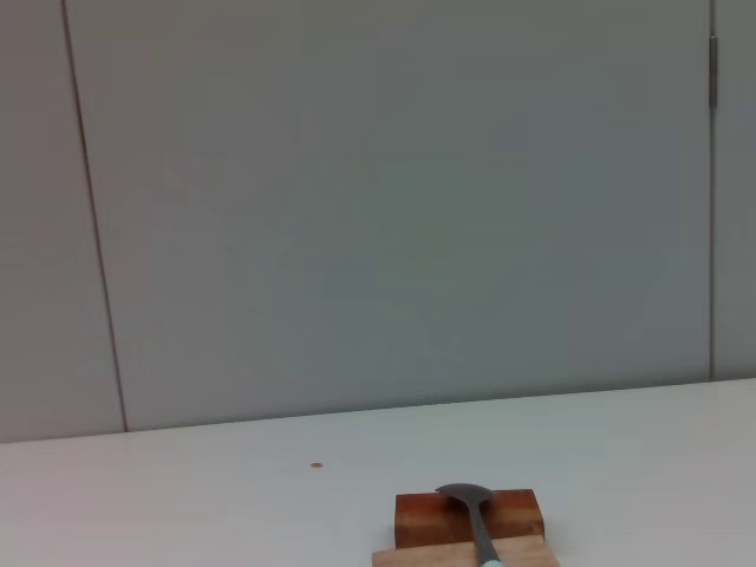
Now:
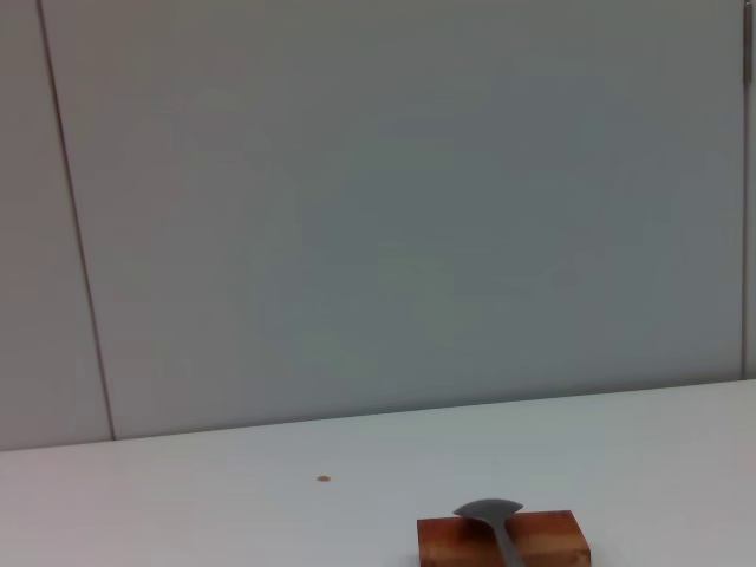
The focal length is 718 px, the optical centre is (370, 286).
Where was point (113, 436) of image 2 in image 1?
[126, 428]
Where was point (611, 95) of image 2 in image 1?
[586, 118]
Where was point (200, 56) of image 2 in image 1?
[210, 80]
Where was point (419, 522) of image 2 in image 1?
[398, 497]
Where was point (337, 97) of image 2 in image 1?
[335, 118]
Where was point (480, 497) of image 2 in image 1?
[459, 482]
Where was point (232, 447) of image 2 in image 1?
[235, 438]
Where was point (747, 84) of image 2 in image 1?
[712, 108]
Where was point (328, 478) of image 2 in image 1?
[321, 464]
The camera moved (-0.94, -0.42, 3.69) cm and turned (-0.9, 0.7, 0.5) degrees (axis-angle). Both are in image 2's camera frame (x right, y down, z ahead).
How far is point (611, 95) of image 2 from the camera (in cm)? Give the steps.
In image 1: (586, 118)
Lens distortion: small
Without the rotation = (586, 118) rotated by (0.9, -0.7, -0.5) degrees = (576, 105)
Parallax in x = 576 - 611 = -35 px
Pixels from centre = 576 - 370 = 206 px
Depth = (focal length * move right - pixels from centre * move ahead) / parallax = (718 * (-0.94) - 206 * 3.69) / (-35) = (-674.92 - 760.14) / (-35) = -1435.06 / (-35) = 41.0 cm
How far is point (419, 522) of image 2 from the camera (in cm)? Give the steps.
In image 1: (398, 497)
Lens distortion: small
Without the rotation = (398, 497) rotated by (0.9, -0.7, -0.5) degrees = (391, 485)
Parallax in y = 485 - 522 = -37 px
Pixels from centre = 485 - 286 = 199 px
Depth = (focal length * move down - pixels from centre * move ahead) / parallax = (718 * (-0.42) - 199 * 3.69) / (-37) = (-301.56 - 734.31) / (-37) = -1035.87 / (-37) = 28.0 cm
